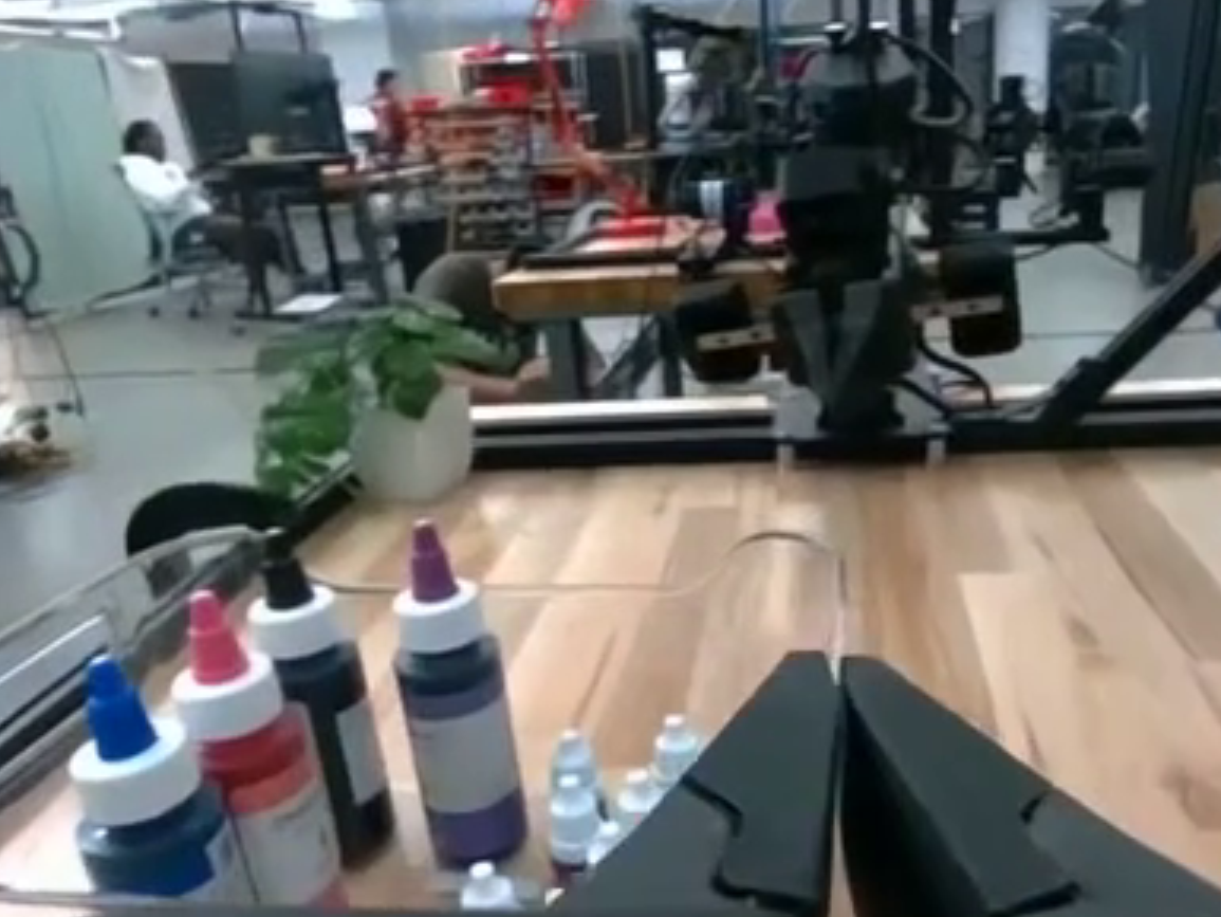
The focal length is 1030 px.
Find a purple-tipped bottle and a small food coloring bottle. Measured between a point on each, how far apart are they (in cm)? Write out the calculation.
Purple-tipped bottle: at (448, 652), depth ~ 33.2 cm
Small food coloring bottle: at (160, 851), depth ~ 26.5 cm
Gap across the image ~ 7.1 cm
Depth gap = 33.2 - 26.5 = 6.7 cm
Distance = sqrt(gap across the image**2 + depth gap**2) = sqrt(7.1**2 + 6.7**2) = 9.8 cm
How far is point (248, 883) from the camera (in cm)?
29.4
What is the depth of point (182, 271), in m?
3.825
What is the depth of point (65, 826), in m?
0.357
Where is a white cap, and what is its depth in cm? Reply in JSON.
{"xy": [131, 788], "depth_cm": 25.7}
